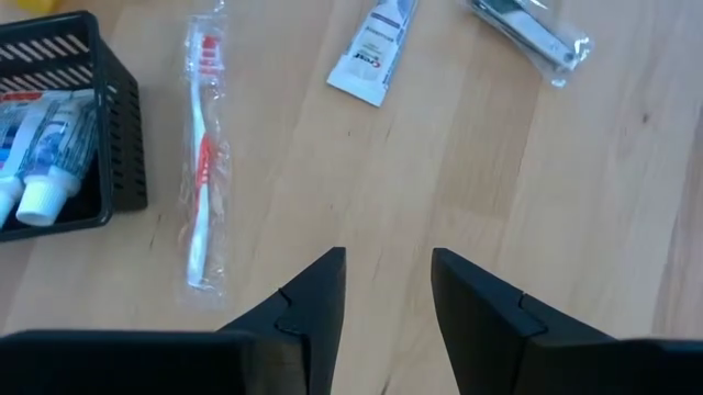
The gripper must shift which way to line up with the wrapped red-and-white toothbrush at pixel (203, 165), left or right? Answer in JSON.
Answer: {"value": "left"}
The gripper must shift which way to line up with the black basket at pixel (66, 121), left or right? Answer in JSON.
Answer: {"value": "left"}
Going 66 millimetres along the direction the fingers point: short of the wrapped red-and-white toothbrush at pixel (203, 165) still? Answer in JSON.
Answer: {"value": true}
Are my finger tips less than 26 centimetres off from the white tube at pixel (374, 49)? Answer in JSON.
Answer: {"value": true}
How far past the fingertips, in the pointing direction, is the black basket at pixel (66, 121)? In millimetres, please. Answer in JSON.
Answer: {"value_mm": 106}
